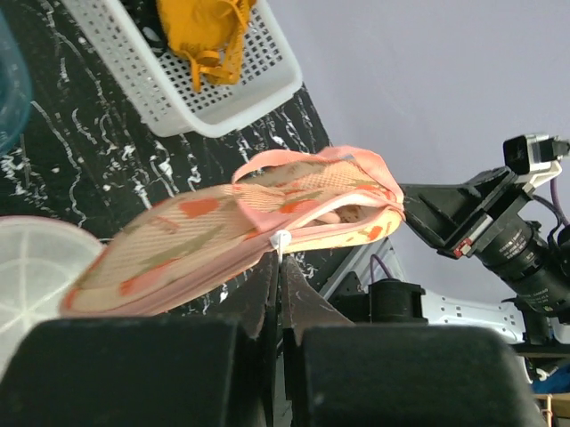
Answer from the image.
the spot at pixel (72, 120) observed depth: 35.6 cm
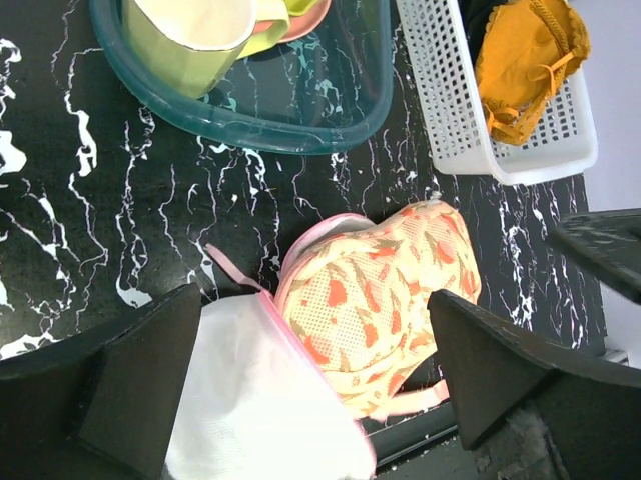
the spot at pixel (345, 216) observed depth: 39.5 cm
